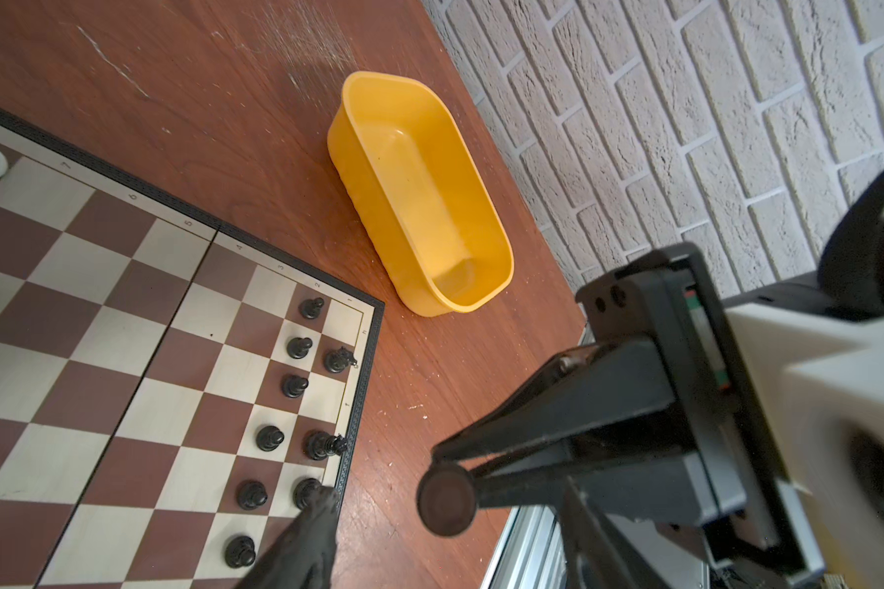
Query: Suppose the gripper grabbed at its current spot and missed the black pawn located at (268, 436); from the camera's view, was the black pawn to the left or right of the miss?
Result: left
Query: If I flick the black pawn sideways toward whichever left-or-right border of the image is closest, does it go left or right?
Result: left
